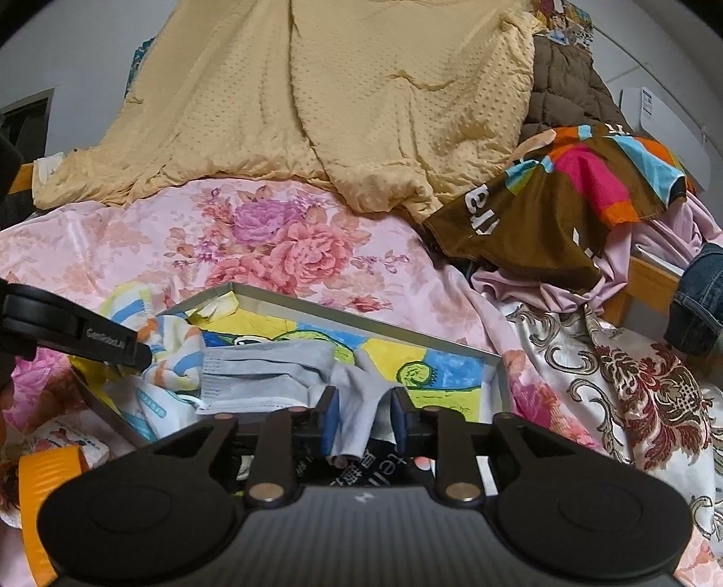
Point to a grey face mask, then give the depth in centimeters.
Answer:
(258, 375), 19.1 centimeters

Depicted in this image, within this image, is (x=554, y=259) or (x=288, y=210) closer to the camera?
(x=554, y=259)

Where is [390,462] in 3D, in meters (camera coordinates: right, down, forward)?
(0.012, 0.069, 0.144)

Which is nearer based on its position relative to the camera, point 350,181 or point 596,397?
point 596,397

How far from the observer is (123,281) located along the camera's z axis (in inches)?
14.63

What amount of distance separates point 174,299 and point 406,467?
1.272 feet

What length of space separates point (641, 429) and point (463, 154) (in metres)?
0.620

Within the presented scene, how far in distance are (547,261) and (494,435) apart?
41.0 centimetres

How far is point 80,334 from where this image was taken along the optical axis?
0.125 meters

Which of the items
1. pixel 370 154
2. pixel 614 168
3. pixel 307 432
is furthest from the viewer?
pixel 370 154

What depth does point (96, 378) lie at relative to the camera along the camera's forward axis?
7.43 inches

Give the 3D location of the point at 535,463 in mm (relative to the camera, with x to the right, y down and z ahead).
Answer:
(37, 33, 61)

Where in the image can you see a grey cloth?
(362, 398)

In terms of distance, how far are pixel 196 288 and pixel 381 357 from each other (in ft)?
0.951

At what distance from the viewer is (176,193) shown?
0.563 m

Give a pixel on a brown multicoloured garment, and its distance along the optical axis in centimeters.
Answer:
(565,203), 41.3 centimeters

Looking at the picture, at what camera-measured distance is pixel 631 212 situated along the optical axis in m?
0.360

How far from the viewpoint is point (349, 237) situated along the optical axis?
591 mm

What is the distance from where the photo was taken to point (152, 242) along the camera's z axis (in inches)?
18.36

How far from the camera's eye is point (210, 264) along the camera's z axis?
0.487 m

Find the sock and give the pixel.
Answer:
(176, 343)
